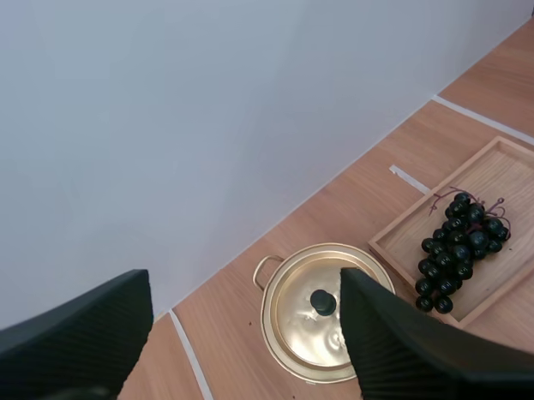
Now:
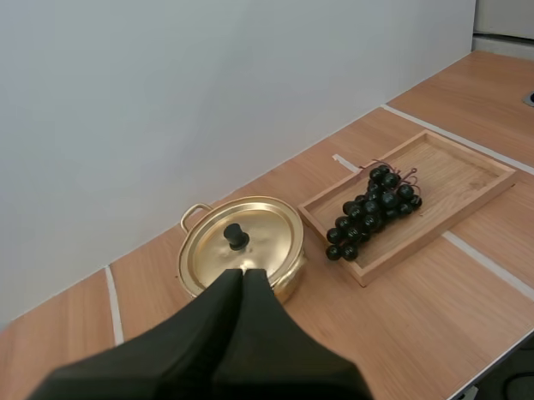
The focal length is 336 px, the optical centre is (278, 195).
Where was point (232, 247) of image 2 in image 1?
[319, 313]
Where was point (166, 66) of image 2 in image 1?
[214, 115]
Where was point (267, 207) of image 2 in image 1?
[345, 257]
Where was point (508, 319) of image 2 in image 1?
out of view
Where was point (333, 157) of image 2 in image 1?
[391, 169]
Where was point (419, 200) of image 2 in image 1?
[509, 234]
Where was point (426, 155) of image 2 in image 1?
[501, 168]
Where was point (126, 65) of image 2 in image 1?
[172, 125]
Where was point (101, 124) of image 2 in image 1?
[152, 190]
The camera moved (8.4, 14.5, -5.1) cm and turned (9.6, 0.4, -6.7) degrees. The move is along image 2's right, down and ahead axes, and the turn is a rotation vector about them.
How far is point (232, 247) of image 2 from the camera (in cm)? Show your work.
Match in image 1: (319, 313)
Lens distortion: small
With the camera's turn undone = (319, 313) rotated by (-9.6, -0.4, 6.7) degrees = (301, 385)
Shift in y = 385 − 247 = 138 px
Pixels from centre = 385 − 195 = 190 px
Depth = (focal length × move down − pixels from centre × move ahead) ÷ shift = (336 × 14.5 − 190 × (-5.1)) ÷ 138 = (4872 − (-969)) ÷ 138 = 5841 ÷ 138 = 42.3 cm
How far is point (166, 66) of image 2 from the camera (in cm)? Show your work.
Match in image 1: (214, 115)
Lens distortion: small
With the camera's turn undone = (214, 115) rotated by (-9.6, -0.4, 6.7) degrees = (220, 166)
Shift in y = 166 − 66 = 100 px
Pixels from centre = 166 − 195 = -29 px
Depth = (focal length × move down − pixels from centre × move ahead) ÷ shift = (336 × 14.5 − (-29) × (-5.1)) ÷ 100 = (4872 − 147.9) ÷ 100 = 4724.1 ÷ 100 = 47.2 cm
